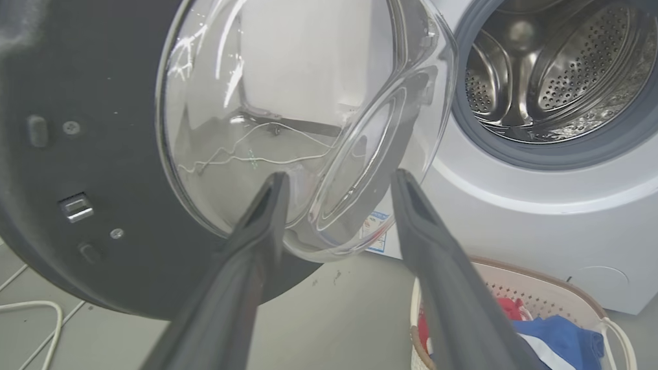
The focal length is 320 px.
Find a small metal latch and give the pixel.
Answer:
[77, 206]

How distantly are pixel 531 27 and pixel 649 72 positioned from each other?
37.7 cm

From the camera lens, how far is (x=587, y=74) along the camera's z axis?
2.366ft

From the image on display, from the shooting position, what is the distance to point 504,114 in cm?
84.5

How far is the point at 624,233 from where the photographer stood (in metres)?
0.513

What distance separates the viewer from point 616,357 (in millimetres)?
432

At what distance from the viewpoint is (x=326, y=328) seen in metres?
0.646

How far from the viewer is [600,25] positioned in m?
0.662

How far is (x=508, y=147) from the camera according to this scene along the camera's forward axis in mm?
529

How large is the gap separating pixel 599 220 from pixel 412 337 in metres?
0.387

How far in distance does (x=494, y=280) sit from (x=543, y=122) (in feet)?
1.637

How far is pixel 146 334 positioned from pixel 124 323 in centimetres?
6.1

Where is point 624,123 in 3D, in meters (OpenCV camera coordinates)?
(0.471, -0.096, 0.454)

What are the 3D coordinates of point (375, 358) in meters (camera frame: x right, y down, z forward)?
(0.084, 0.314, 0.592)

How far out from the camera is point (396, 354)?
596 mm

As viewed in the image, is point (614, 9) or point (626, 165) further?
point (614, 9)

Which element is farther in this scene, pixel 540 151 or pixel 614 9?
pixel 614 9
